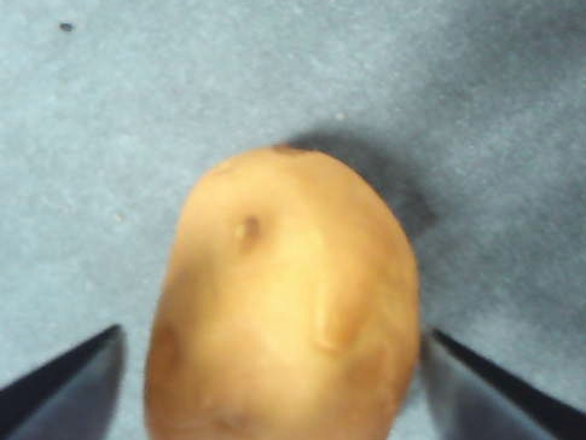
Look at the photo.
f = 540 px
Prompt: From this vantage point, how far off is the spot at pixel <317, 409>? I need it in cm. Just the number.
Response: 9.6

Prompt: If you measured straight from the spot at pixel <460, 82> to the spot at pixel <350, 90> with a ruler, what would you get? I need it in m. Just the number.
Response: 0.028

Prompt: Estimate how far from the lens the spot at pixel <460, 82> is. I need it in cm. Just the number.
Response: 14.2

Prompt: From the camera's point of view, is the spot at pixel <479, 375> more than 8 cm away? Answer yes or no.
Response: yes

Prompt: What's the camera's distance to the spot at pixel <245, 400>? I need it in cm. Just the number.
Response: 9.7

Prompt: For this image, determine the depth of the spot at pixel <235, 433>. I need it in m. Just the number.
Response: 0.098

